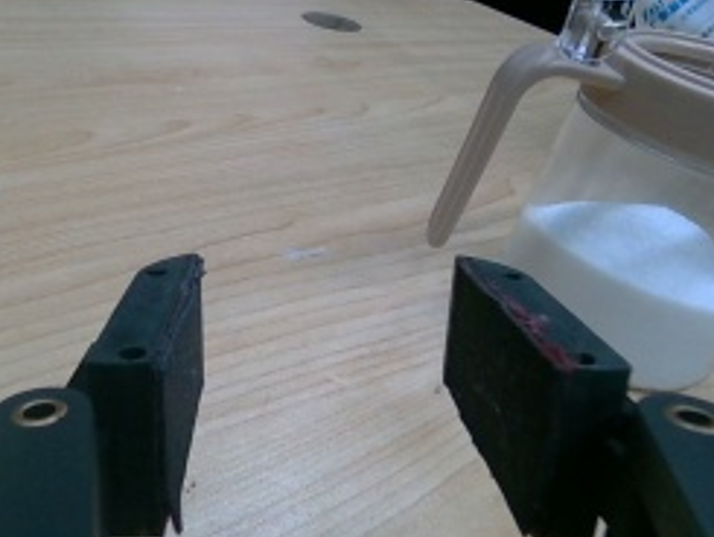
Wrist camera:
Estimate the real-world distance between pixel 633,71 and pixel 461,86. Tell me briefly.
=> It's about 0.279 metres.
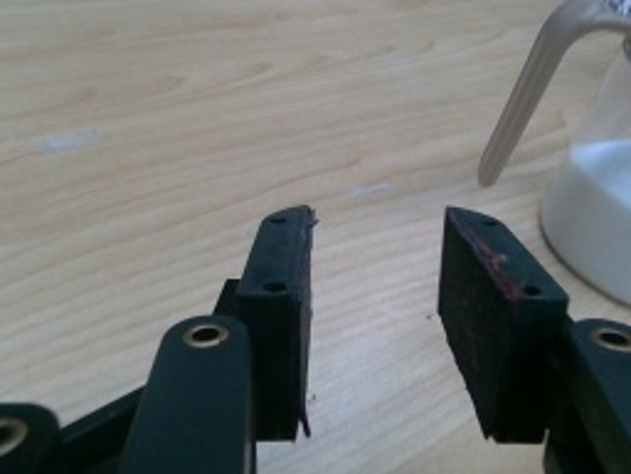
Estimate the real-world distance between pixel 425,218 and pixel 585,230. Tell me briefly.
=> It's about 0.058 metres.
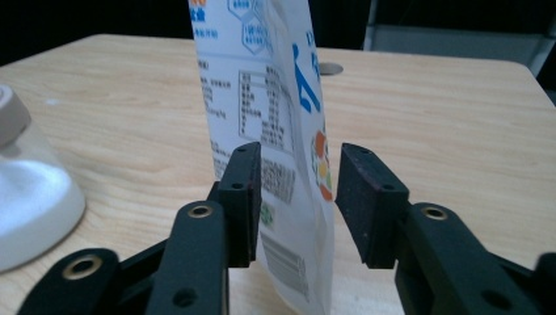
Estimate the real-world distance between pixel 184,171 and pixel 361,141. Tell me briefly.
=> It's about 0.160 metres.
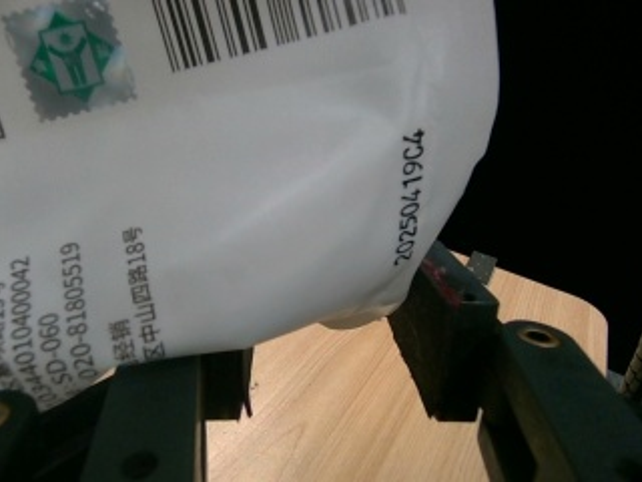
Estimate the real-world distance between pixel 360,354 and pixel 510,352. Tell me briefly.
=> It's about 0.208 metres.
